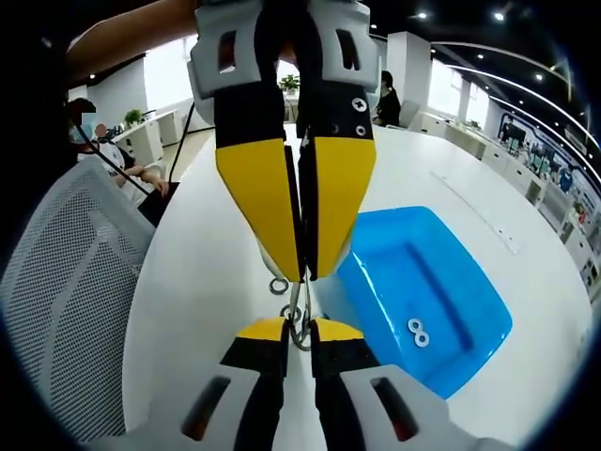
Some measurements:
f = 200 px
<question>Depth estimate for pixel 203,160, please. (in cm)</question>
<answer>42.2cm.</answer>
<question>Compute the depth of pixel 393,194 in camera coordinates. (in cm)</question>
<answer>31.1cm.</answer>
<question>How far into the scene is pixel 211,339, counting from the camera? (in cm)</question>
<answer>13.6cm.</answer>
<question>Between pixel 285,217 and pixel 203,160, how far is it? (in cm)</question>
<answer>46.4cm.</answer>
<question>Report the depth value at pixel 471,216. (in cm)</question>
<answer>27.6cm.</answer>
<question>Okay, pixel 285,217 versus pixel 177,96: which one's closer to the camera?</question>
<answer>Pixel 285,217.</answer>
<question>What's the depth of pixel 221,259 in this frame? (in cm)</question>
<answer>20.1cm.</answer>
